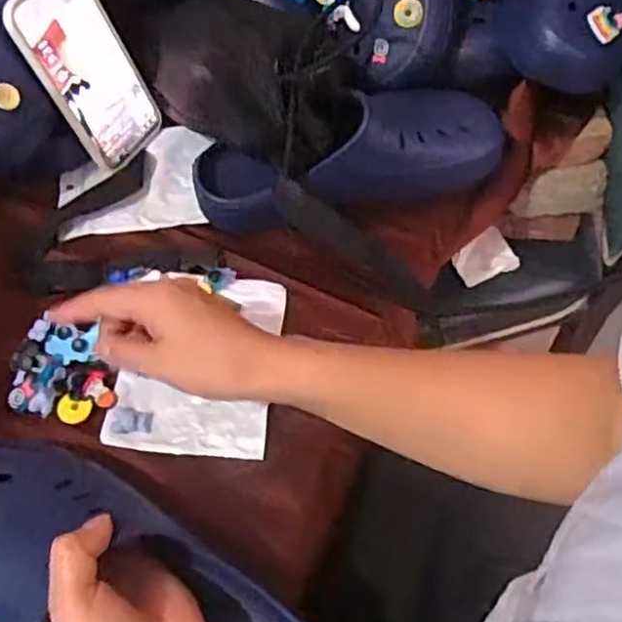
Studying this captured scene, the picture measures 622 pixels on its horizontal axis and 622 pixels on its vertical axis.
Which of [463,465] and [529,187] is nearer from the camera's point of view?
[463,465]

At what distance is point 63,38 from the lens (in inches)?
21.97

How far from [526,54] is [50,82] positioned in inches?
15.87

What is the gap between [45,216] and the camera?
0.616 m

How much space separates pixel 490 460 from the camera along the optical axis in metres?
0.448

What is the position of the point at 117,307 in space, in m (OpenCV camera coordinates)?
(-0.121, -0.003, 0.444)

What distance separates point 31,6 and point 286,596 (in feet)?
1.538

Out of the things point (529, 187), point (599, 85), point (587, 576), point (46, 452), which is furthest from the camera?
point (529, 187)

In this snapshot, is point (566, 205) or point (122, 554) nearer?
point (122, 554)

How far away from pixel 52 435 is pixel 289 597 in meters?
0.201

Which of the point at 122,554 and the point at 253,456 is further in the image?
the point at 253,456

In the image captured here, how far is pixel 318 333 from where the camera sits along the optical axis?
56.0 centimetres

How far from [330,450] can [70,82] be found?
362 millimetres

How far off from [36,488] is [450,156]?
39.4 cm

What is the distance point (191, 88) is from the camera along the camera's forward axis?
22.28 inches

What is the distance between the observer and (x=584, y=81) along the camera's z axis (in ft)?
2.052

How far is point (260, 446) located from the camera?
1.664 ft

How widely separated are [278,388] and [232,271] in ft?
0.530

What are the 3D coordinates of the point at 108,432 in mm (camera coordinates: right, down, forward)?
(-143, 85, 506)

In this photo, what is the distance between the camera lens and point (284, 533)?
1.611ft

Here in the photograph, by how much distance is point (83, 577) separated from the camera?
369 millimetres

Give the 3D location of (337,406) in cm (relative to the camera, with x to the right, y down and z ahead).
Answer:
(1.6, 5.9, 44.7)

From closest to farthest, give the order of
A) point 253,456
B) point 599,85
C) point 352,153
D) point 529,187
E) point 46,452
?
1. point 46,452
2. point 253,456
3. point 352,153
4. point 599,85
5. point 529,187
